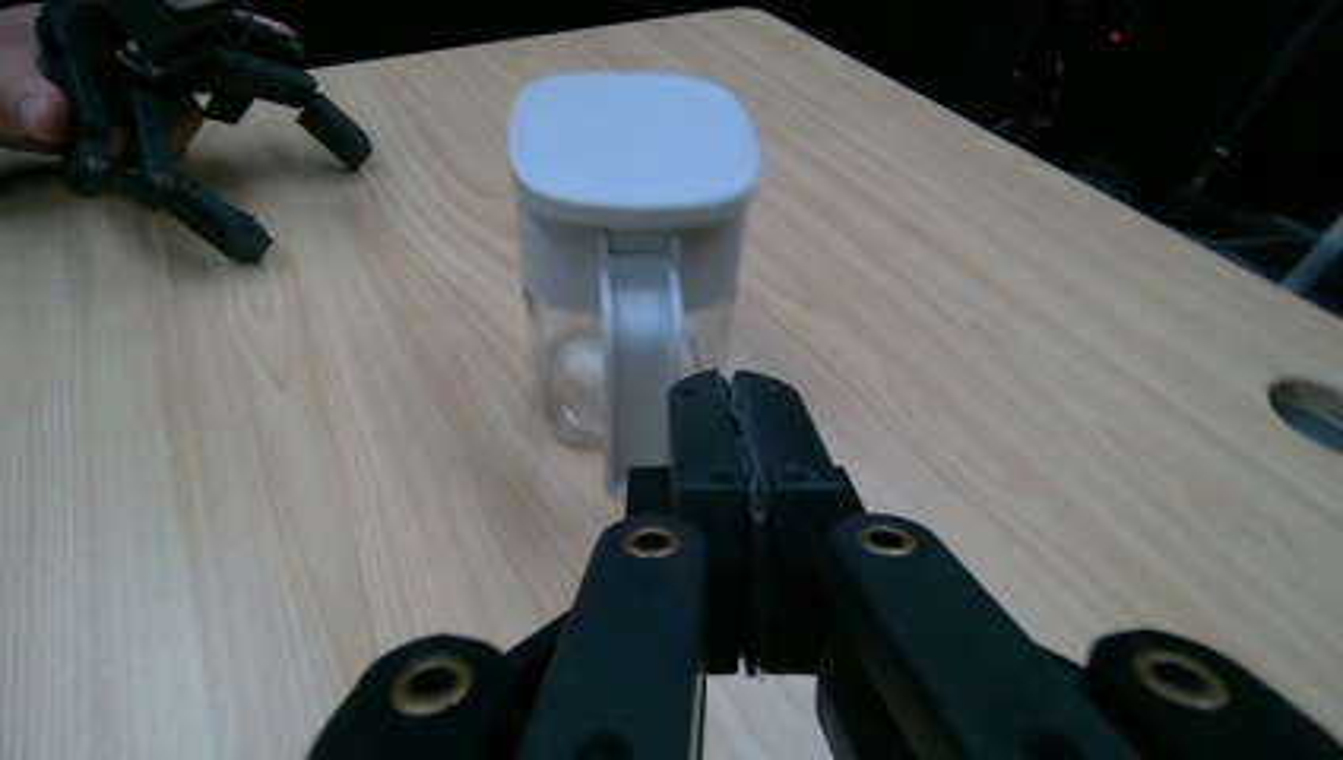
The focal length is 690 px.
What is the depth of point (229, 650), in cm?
20.5
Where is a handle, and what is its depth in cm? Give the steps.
Pixel: (641, 254)
Opposite edges: (602, 362), (678, 360)
Span in pixels = sqrt((678 - 602)**2 + (362 - 360)**2) = 76 px
True span ~ 2.0 cm
Depth = focal length * true span / span in pixels = 690 * 2.0 / 76 = 18.2 cm
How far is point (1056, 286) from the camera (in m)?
0.364
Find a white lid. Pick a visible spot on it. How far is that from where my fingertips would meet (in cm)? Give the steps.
Where the fingertips would meet: at (724, 419), depth ~ 11.2 cm
White lid: at (631, 140), depth ~ 19.4 cm
Forward = object depth - fingertip depth = 19.4 - 11.2 = 8.2 cm
Right of the fingertips ~ -2.0 cm
Down from the fingertips ~ -7.4 cm
Straight-line distance = sqrt(forward**2 + right**2 + down**2) = sqrt(8.2**2 + (-2.0)**2 + (-7.4)**2) = 11.2 cm
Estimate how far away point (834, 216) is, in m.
0.399
